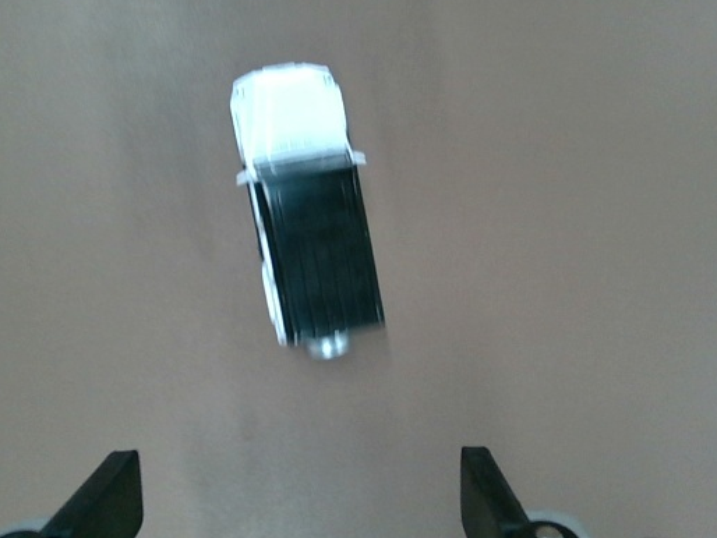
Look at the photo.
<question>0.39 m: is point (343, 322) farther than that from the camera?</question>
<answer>Nope</answer>
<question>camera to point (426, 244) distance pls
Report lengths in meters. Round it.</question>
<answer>Roughly 0.28 m</answer>
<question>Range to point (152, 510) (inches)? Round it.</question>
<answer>Roughly 10 in</answer>
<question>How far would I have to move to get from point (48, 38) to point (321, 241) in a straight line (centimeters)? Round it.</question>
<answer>Roughly 16 cm</answer>
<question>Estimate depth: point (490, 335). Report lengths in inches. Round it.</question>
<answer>Roughly 12 in</answer>
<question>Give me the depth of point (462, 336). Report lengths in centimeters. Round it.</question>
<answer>Roughly 29 cm</answer>
